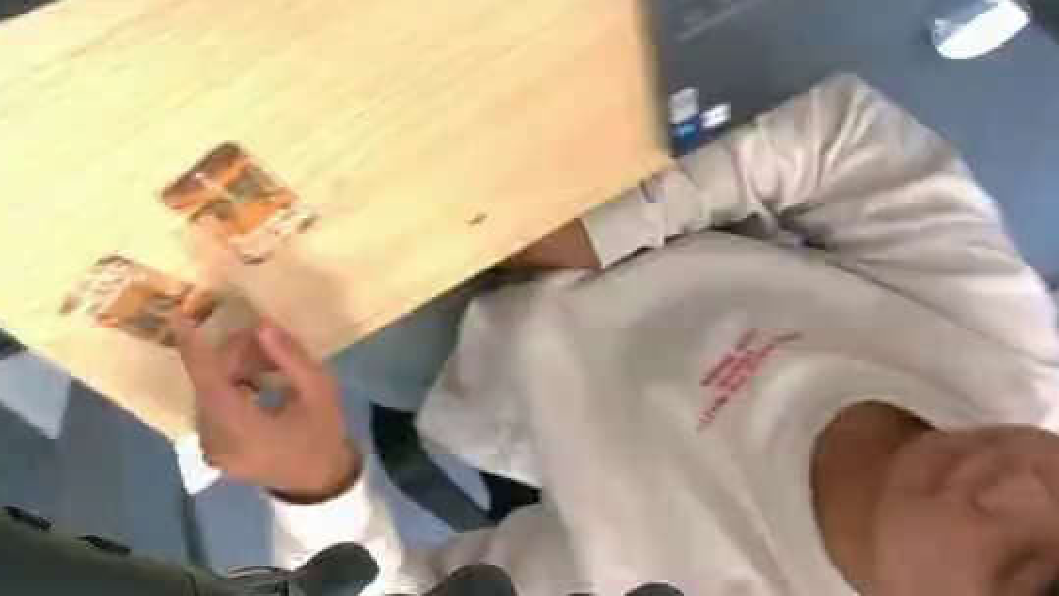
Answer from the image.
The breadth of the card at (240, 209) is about 5.5 cm.
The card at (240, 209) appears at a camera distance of 50.1 cm.
